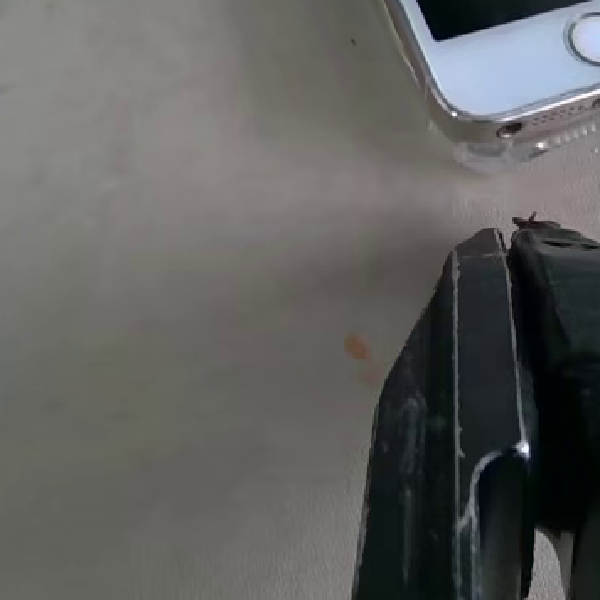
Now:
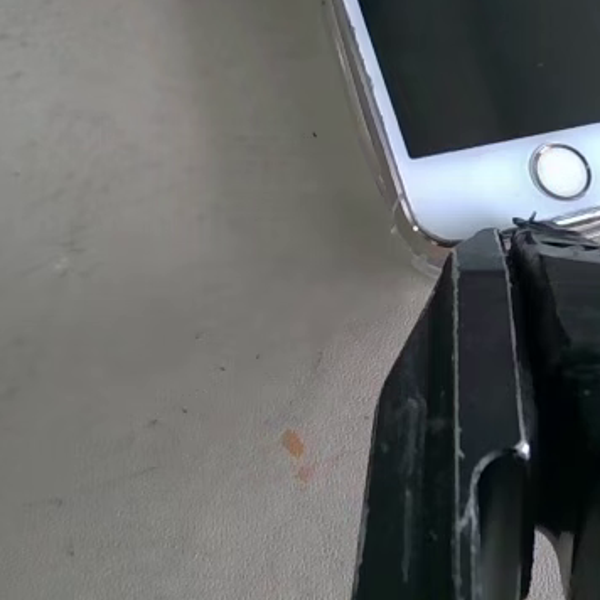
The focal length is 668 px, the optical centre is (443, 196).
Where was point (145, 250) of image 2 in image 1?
[190, 167]
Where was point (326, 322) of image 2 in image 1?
[379, 226]
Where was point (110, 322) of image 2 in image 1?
[160, 240]
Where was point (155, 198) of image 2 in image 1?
[196, 116]
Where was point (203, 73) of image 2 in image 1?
out of view
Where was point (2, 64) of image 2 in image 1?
[32, 0]
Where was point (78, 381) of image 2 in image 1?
[133, 299]
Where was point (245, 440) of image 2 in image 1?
[307, 346]
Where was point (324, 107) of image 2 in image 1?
[359, 14]
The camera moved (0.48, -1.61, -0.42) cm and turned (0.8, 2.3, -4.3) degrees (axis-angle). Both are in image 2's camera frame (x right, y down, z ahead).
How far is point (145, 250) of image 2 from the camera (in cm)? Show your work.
Match in image 1: (190, 167)
Lens distortion: small
With the camera's turn undone = (190, 167) rotated by (-0.8, -2.3, 4.3) degrees = (162, 156)
Parallax in y = 156 - 250 = -94 px
Pixels from centre = 156 - 196 = -40 px
Depth = (focal length * move down - pixels from centre * move ahead) / parallax = (668 * (-1.61) - (-40) * (-0.42)) / (-94) = (-1075.48 - 16.8) / (-94) = -1092.28 / (-94) = 11.6 cm
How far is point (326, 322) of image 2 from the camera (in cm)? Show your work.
Match in image 1: (379, 226)
Lens distortion: small
With the camera's turn undone = (379, 226) rotated by (-0.8, -2.3, 4.3) degrees = (349, 230)
Parallax in y = 230 - 322 = -92 px
Pixels from centre = 230 - 196 = 34 px
Depth = (focal length * move down - pixels from centre * move ahead) / parallax = (668 * (-1.61) - 34 * (-0.42)) / (-92) = (-1075.48 - (-14.28)) / (-92) = -1061.2 / (-92) = 11.5 cm
